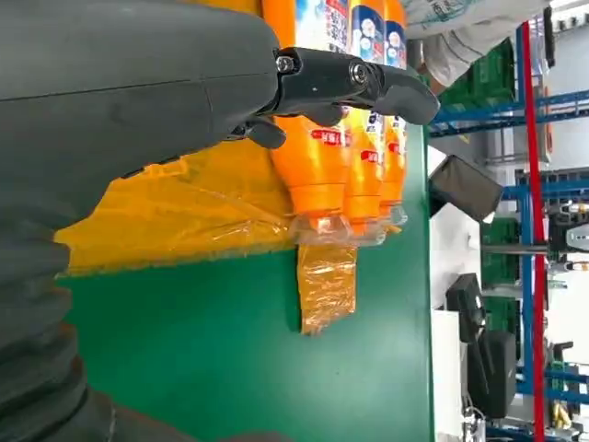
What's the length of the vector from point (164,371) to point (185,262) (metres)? Roughly 0.083 metres.
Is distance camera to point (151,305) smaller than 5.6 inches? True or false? False.
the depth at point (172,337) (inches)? Roughly 12.3 inches.
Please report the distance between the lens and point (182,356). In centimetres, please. Roughly 32.0 centimetres.
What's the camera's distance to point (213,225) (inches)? Roughly 13.6 inches.
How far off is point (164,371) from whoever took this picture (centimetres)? Roughly 30.6 centimetres.
